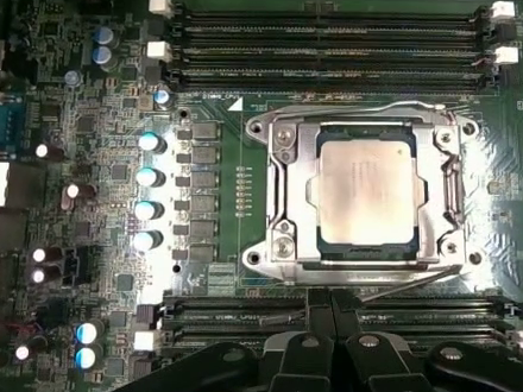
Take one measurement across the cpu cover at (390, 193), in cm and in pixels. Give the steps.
Physical size ≈ 8.4 cm
Edge pixels: (266, 189), (464, 196)
Size in pixels = √((464 - 266)² + (196 - 189)²) = 198 px
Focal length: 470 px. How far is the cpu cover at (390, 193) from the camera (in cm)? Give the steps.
Distance = focal length × physical size / size in pixels = 470 × 8.4 / 198 = 19.9 cm
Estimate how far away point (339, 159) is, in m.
0.199
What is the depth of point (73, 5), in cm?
21.6
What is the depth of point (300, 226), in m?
0.195
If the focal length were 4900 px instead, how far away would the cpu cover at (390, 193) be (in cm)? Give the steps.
Distance = focal length × physical size / size in pixels = 4900 × 8.4 / 198 = 207.9 cm
